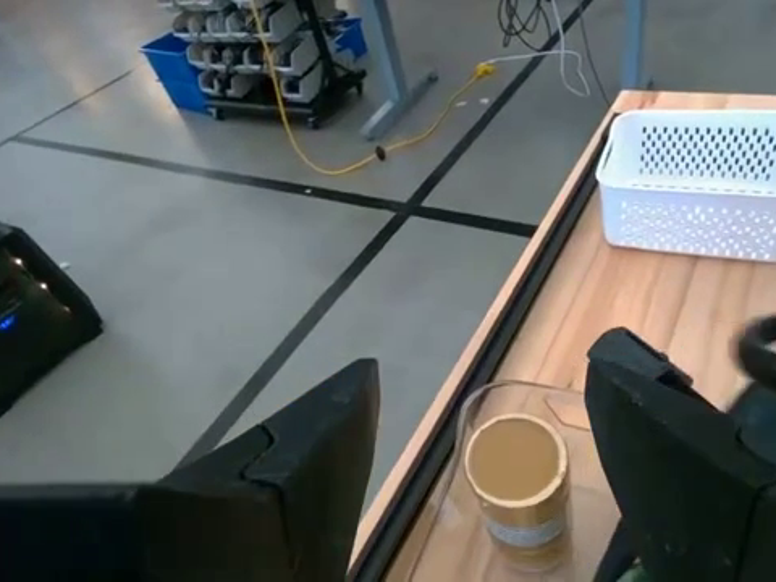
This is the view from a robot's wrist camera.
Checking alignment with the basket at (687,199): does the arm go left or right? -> Right
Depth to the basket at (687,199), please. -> 47.8 cm
